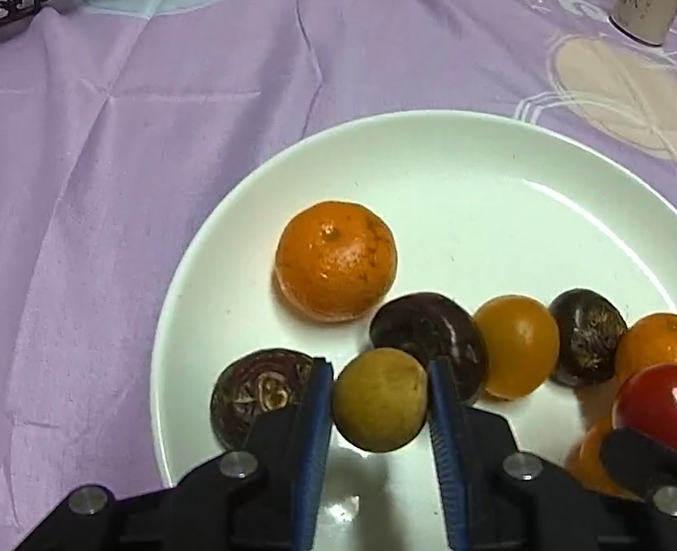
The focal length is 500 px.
Question: In this picture, how far from the camera is the small yellow-brown fruit at column 380, row 399?
Answer: Approx. 11.1 cm

Question: The lilac tablecloth at column 54, row 152 is how far from the camera?
Answer: Approx. 23.7 cm

Question: Would the round white ceramic plate at column 541, row 184 be farther from the viewpoint than the spot at column 169, row 524? Return a boolean.
Answer: True

Question: Of the spot at column 254, row 368 and the spot at column 96, row 110, is the latter farther from the camera? Return a boolean.
Answer: True

